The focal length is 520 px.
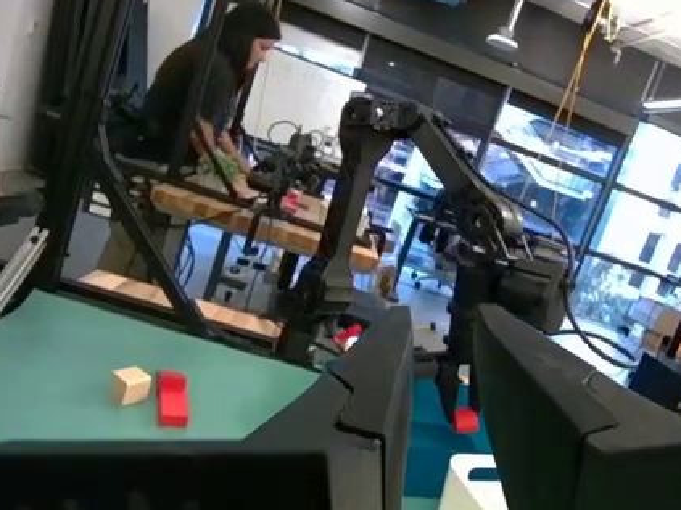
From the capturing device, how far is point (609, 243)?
14.880 feet

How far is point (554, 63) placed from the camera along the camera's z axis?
4.200 metres

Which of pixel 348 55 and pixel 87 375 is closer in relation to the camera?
pixel 87 375

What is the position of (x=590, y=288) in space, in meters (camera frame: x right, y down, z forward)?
(2.297, 0.312, 4.626)

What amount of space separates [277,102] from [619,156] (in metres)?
2.940

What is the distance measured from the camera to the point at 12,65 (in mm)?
2977

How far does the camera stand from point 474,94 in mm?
4289

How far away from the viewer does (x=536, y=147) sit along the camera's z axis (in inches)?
172.93

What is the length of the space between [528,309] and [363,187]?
30.5 centimetres

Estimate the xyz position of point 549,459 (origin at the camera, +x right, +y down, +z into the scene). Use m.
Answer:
(0.028, 0.027, 0.067)

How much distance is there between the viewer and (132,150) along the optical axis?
1970mm

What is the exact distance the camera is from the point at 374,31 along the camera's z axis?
161.73 inches

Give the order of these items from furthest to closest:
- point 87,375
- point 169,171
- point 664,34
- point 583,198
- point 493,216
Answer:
1. point 583,198
2. point 664,34
3. point 169,171
4. point 87,375
5. point 493,216

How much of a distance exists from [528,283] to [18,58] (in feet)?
10.852

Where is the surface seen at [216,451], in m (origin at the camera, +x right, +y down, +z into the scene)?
(-0.008, 0.013, 0.036)

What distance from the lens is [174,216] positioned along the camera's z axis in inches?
73.91

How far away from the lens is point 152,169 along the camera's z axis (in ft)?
6.131

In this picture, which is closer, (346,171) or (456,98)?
(346,171)

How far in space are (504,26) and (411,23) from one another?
76.9cm

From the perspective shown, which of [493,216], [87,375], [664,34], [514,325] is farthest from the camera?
[664,34]

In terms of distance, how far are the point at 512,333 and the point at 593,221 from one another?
16.296 feet

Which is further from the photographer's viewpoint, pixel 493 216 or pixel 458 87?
pixel 458 87

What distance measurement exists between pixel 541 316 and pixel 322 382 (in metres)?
0.515
